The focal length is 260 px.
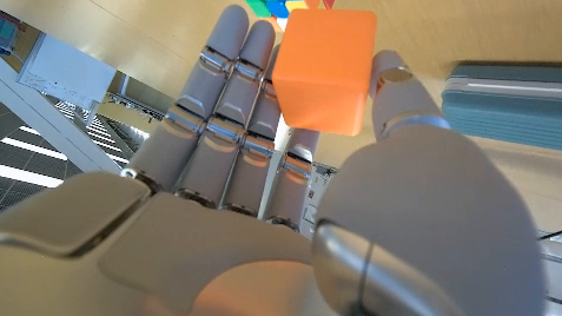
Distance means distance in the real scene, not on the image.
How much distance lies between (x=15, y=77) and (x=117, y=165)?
5.661 ft

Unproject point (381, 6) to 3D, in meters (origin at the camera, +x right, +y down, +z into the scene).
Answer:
(0.093, -0.130, 0.238)

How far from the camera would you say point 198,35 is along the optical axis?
1.517ft

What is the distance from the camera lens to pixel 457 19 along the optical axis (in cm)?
21.9

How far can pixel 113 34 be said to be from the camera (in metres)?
0.658

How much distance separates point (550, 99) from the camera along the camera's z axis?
0.705 feet

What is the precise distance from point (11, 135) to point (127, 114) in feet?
11.636

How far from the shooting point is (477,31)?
8.77 inches

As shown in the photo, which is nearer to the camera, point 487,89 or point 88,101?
point 487,89

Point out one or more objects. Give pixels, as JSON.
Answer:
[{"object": "block", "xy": [321, 70]}]

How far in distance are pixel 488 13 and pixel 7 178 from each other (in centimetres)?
575.8

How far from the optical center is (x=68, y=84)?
379.1 cm

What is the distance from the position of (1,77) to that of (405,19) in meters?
5.265

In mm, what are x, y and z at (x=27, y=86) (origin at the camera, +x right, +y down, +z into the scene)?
(-3628, -949, 3729)

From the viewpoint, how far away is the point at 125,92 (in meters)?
4.383

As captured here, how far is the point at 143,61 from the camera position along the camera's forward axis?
809mm

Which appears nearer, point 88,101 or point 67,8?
point 67,8

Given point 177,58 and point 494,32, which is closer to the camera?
point 494,32
